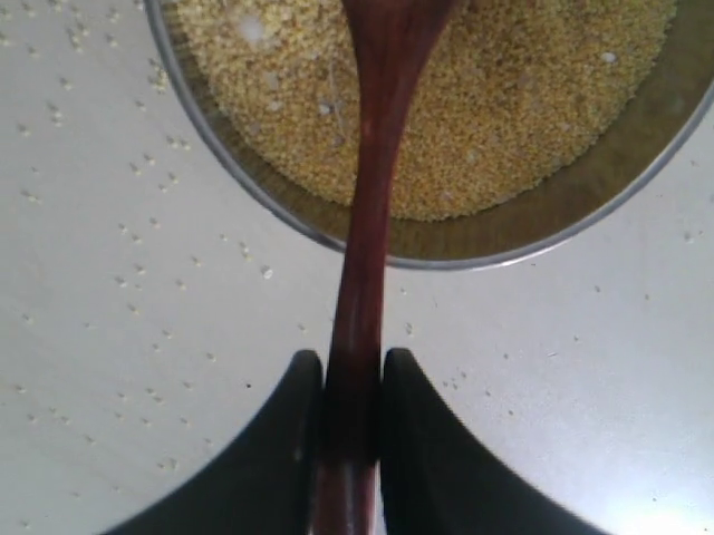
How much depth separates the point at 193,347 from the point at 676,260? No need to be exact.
Roughly 3 centimeters.
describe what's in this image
A gripper holds a dark reddish-brown spoon-like utensil over a metal bowl of small yellow grains, with more grains scattered on the surface around it.
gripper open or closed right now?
It's closed on the handle of a utensil.
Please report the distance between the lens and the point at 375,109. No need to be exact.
Roughly 11 centimeters.
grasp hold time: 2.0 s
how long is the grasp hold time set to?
The grasp hold time is 2.0 s.
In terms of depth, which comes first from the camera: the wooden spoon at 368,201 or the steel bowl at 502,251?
The wooden spoon.
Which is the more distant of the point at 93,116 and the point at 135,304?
The point at 135,304.
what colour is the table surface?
light grey
